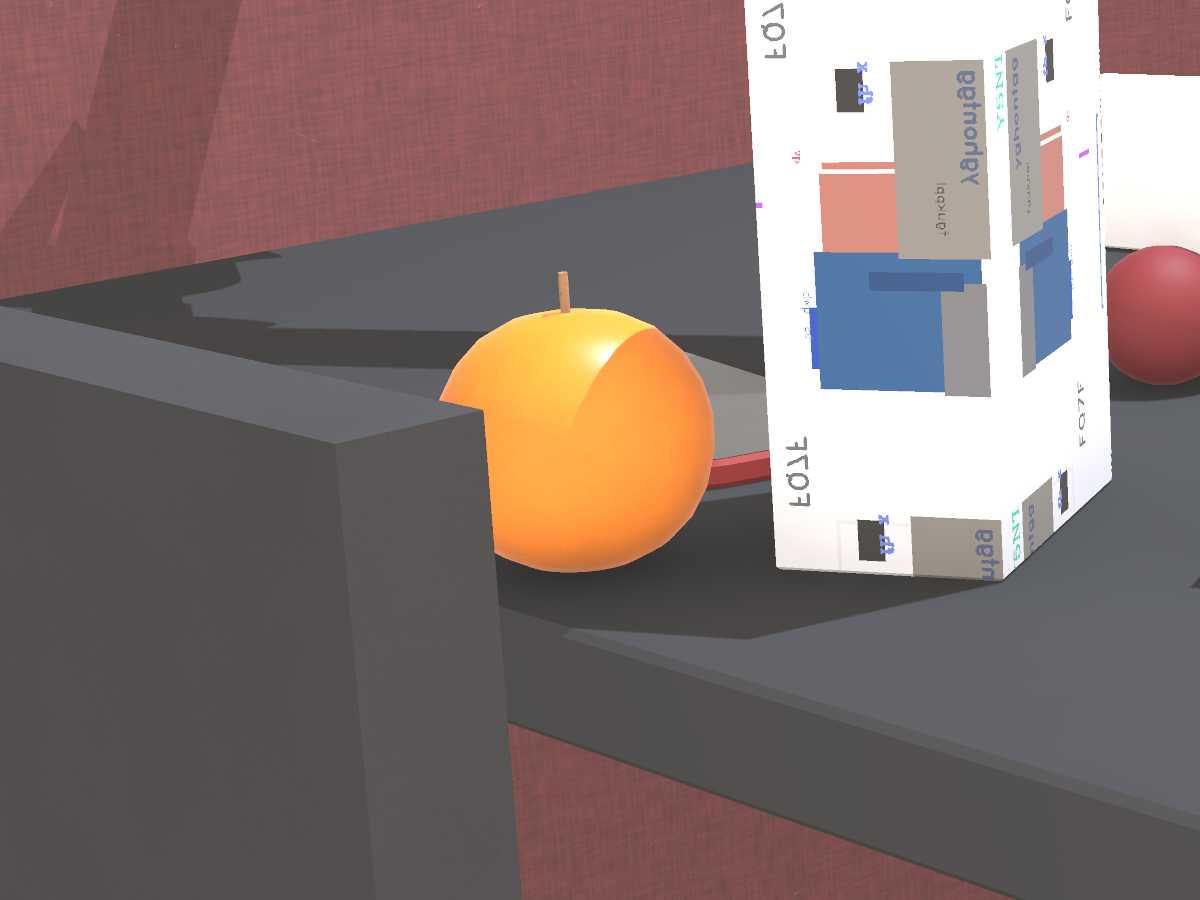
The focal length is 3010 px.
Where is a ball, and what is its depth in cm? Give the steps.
Pixel: (1155, 315)
Edge pixels: (1153, 246), (1153, 383)
Apparent size = 383 − 246 = 137 px
Actual size ≈ 4.2 cm
Depth = focal length × actual size ÷ apparent size = 3010 × 4.2 ÷ 137 = 92.3 cm
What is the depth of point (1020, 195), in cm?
72.8
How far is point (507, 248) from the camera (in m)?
1.27
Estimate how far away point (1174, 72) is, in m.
1.74
